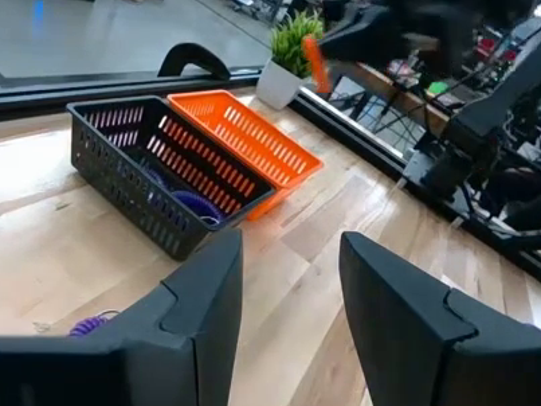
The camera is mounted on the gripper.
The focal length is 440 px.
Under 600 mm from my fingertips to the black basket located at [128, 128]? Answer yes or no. yes
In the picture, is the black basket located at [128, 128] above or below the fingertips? above
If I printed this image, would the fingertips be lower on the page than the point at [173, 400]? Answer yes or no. no
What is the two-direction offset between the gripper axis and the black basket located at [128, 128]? 136 mm to the left, then 40 mm down
